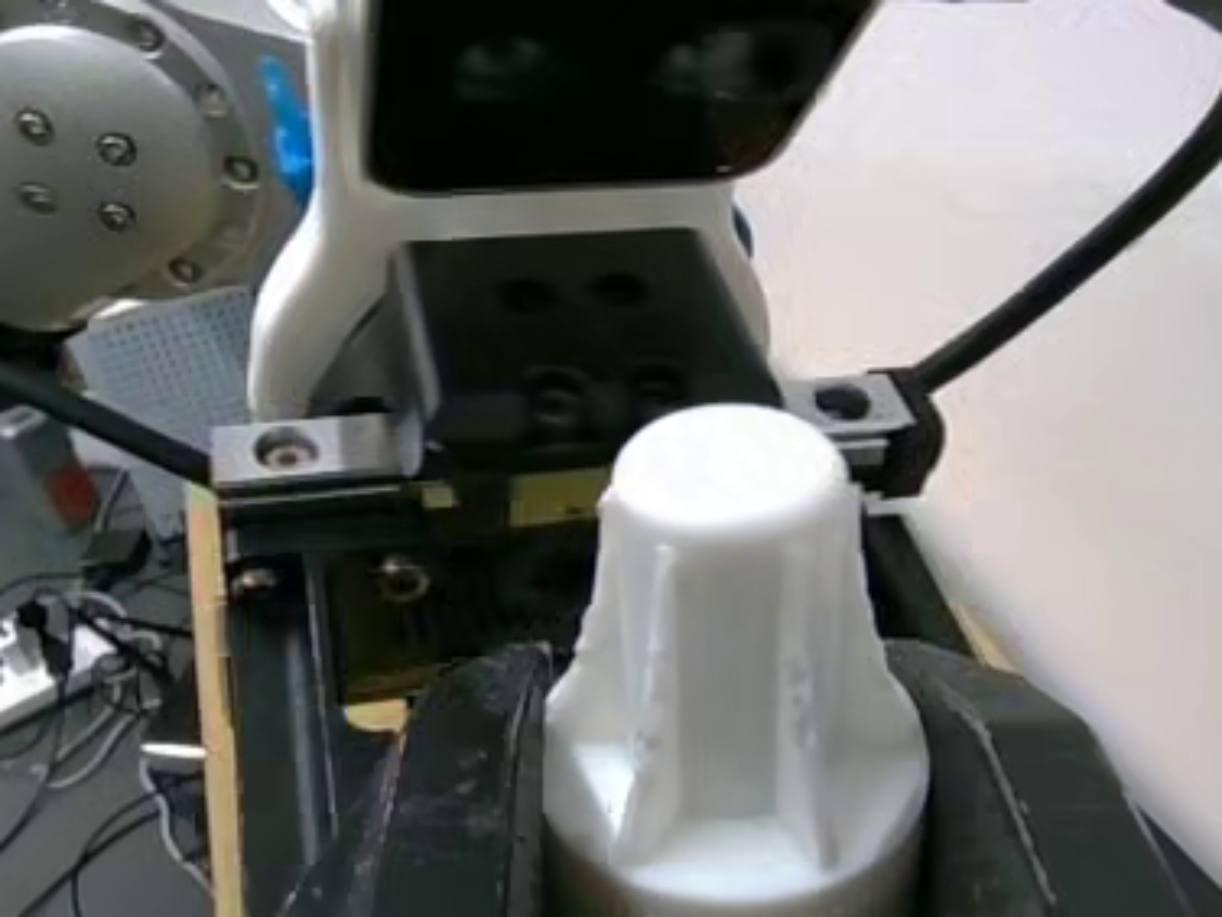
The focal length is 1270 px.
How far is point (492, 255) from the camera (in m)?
0.143
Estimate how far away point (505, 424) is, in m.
0.132
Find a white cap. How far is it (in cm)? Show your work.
Location: (729, 651)
Endpoints: (547, 746), (924, 746)
Span in pixels = 924 - 547 = 377 px
Real span ~ 2.4 cm
Distance from the camera = focal length * real span / span in pixels = 1270 * 2.4 / 377 = 8.1 cm
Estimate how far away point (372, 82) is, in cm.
11.5
